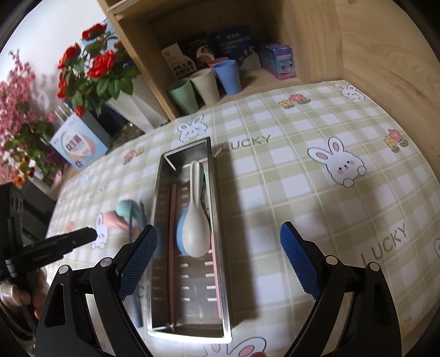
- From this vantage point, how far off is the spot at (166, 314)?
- about 16.0 cm
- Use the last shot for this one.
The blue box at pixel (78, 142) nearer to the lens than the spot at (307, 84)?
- no
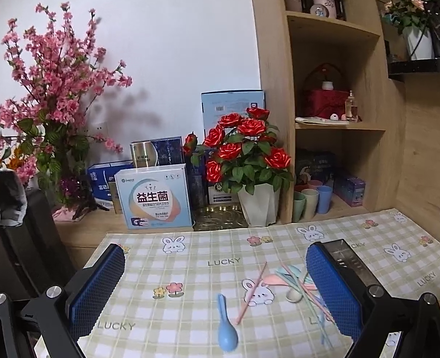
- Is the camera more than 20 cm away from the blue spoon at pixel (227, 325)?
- yes
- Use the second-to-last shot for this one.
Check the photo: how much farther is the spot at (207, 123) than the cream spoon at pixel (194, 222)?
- about 17.2 cm
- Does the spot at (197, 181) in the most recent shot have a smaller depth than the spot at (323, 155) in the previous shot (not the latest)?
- no
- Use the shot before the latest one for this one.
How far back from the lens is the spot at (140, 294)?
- about 19.3 cm
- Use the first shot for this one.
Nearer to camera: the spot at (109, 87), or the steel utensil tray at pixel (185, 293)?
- the steel utensil tray at pixel (185, 293)
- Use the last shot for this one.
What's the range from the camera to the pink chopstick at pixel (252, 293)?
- about 48.3 cm
